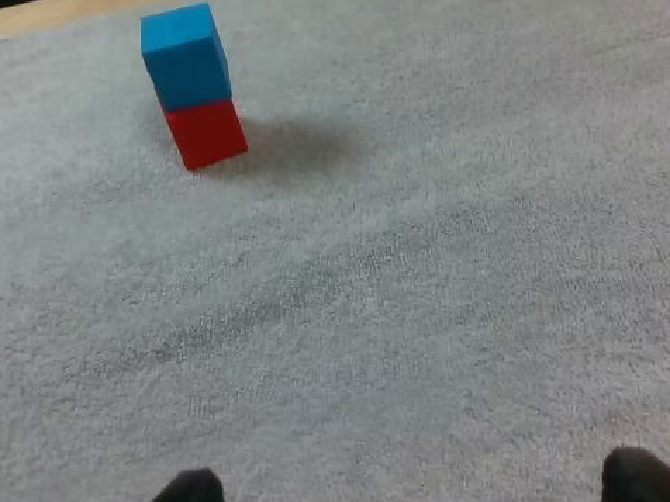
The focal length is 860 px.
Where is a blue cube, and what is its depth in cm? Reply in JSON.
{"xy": [182, 49], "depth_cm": 45.9}
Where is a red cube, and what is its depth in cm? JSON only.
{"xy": [207, 132], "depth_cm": 49.7}
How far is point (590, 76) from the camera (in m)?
0.519
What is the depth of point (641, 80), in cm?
50.9
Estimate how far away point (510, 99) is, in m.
0.515
